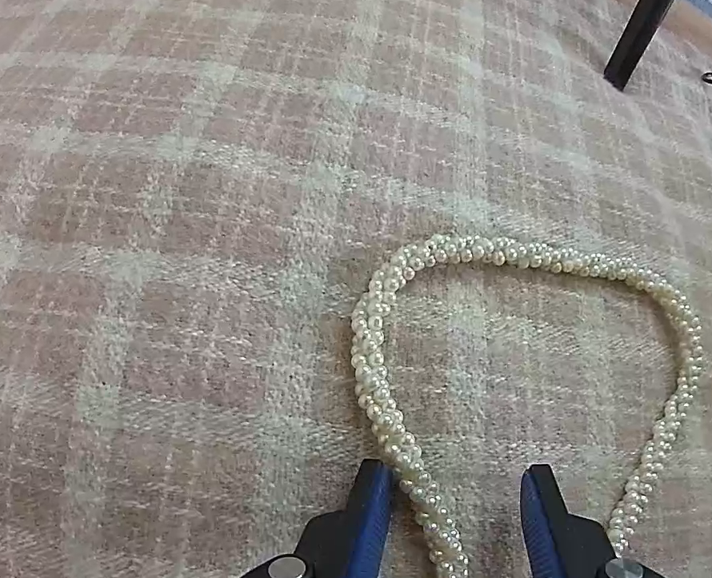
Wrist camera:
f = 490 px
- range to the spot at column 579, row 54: 8.8 in
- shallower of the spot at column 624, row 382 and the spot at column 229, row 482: the spot at column 229, row 482
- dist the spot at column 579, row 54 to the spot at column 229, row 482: 10.0 in
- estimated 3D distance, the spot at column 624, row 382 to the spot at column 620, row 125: 5.2 in
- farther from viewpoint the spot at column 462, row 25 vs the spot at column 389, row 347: the spot at column 462, row 25
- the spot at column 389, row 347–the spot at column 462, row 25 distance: 6.5 in
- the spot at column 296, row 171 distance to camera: 5.9 in
